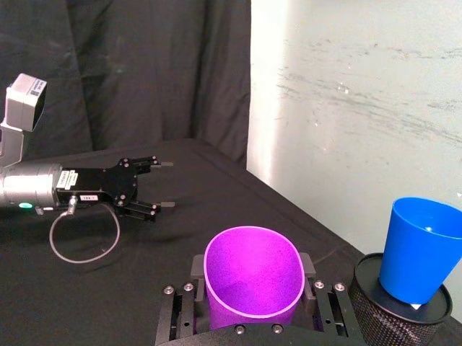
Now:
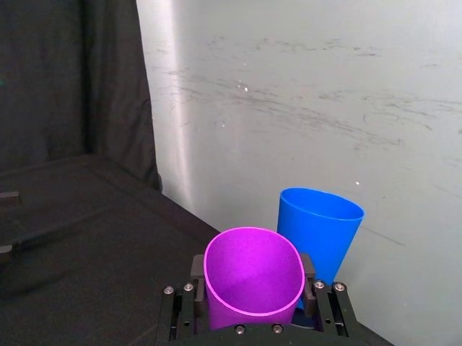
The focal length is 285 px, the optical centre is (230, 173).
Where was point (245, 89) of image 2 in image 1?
[346, 91]
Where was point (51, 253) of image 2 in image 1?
[179, 215]
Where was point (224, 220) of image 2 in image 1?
hidden
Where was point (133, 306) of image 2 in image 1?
hidden
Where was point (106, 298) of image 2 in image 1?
hidden
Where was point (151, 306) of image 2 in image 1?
hidden
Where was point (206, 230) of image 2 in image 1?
[304, 217]
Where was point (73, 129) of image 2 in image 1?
[184, 115]
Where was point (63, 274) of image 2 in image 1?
[191, 233]
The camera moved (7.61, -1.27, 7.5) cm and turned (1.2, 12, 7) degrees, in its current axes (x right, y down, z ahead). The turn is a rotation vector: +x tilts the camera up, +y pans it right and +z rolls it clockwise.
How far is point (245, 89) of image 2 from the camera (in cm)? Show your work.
In image 1: (346, 91)
Lens distortion: small
With the camera's turn undone = (346, 91) rotated by (-1.2, -12, -7) degrees = (271, 93)
Parallax in x = 271 - 245 = 26 px
Pixels from centre = 271 - 230 = 41 px
Depth = (focal length * move right - pixels from centre * move ahead) / parallax = (285 * 7.61 - 41 * 7.5) / 26 = (2168.85 - 307.5) / 26 = 1861.35 / 26 = 71.6 cm
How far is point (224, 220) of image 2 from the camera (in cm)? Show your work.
In image 1: hidden, so can't triangulate
Depth ~ 96.1 cm
